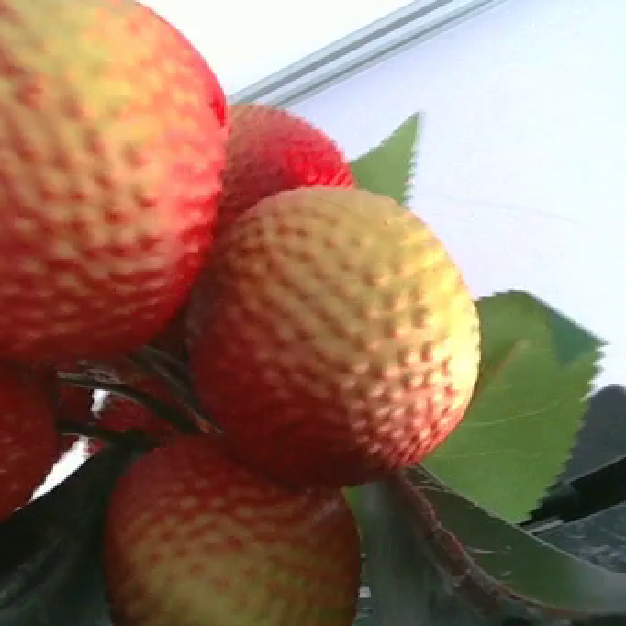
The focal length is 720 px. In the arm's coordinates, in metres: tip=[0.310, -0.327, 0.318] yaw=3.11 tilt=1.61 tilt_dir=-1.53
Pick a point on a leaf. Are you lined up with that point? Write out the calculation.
Leaf: at (505, 406)
Where the gripper would land if it went straight down: (251, 450)
Gap right in the image ≈ 0.010 m
Gap up in the image ≈ -0.002 m
Image right, in the arm's axes = (cos(yaw), sin(yaw)) = (cos(3.11), sin(3.11)) = (-1.000, 0.032)
Image up, in the arm's axes = (-sin(yaw), cos(yaw)) = (-0.032, -1.000)
Move = gap right × image right + gap up × image up = 0.010 × (-1.000, 0.032) + (-0.002) × (-0.032, -1.000) = (-0.010, 0.002) m
Target = tip + move = (0.310, -0.327) + (-0.010, 0.002) = (0.300, -0.325) m
Length of the move = √((-0.010)² + 0.002²) = 0.010 m
Lined up (within 0.02 m)? 0.010 < 0.02, so yes
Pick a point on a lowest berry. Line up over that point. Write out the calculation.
Lowest berry: at (232, 571)
Where the gripper would land if it went straight down: (251, 450)
Gap right in the image ≈ -0.032 m
Gap up in the image ≈ -0.047 m
Image right, in the arm's axes = (cos(yaw), sin(yaw)) = (cos(3.11), sin(3.11)) = (-1.000, 0.032)
Image up, in the arm's axes = (-sin(yaw), cos(yaw)) = (-0.032, -1.000)
Move = gap right × image right + gap up × image up = -0.032 × (-1.000, 0.032) + (-0.047) × (-0.032, -1.000) = (0.034, 0.046) m
Target = tip + move = (0.310, -0.327) + (0.034, 0.046) = (0.344, -0.281) m
Length of the move = √(0.034² + 0.046²) = 0.057 m
Lined up before the move (within 0.02 m)? 0.057 ≥ 0.02, so no
